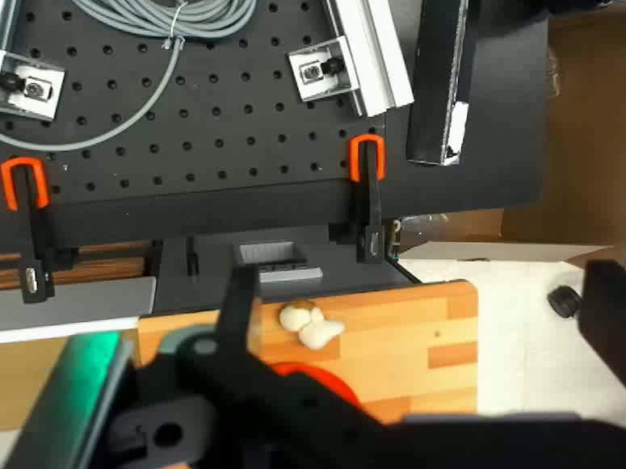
Q: How distant is the point at column 174, row 211 from the point at column 565, row 241? I need it in cm.
A: 83.0 cm
Q: Is the point at column 613, row 195 located more distant from the camera compared to the point at column 94, row 174?
A: yes
Q: Which of the point at column 275, row 438 or the point at column 174, row 211 is the shorter distance from the camera?
A: the point at column 275, row 438
Q: Please determine how far apart the point at column 149, row 325 and the point at column 275, row 438 are. I need it in cm.
A: 57.6 cm
Q: What is the depth value of the point at column 145, row 20? I need it in cm.
A: 45.5 cm
